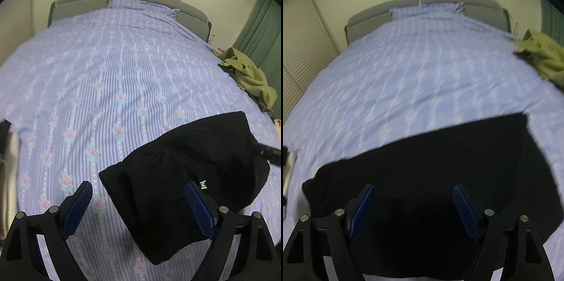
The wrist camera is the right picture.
1. How far from the camera would you say pixel column 455, row 173 is?
20.6cm
2. dist the pants @ column 434, row 155 to pixel column 354, row 246?
21.3cm
3. From the camera, how far is pixel column 412, row 89?
33.0cm
4. How distant is pixel column 455, row 173 from pixel column 357, row 217?
16.9cm
5. How far away from the viewer does the pants @ column 434, row 155 sit?
22.7cm
6. Which lies at a shorter distance from the camera: pixel column 354, row 246 or pixel column 357, row 217?
pixel column 357, row 217
7. Is it pixel column 363, row 169 or pixel column 396, row 46 that's farther from the camera?
pixel column 396, row 46
8. Guess how far pixel column 471, row 49 is from the lens.
45.0cm
